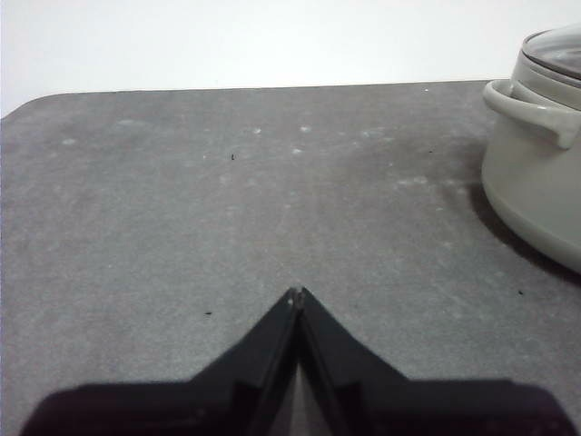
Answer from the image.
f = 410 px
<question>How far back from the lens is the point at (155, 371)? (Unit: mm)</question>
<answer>244 mm.</answer>
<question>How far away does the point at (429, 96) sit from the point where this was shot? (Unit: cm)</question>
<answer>65.9 cm.</answer>
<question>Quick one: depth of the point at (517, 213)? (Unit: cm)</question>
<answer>31.4 cm.</answer>
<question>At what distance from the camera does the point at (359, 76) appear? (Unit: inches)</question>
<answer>28.2 in.</answer>
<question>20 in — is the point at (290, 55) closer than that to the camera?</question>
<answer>No.</answer>
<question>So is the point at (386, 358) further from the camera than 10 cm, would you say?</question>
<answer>Yes.</answer>
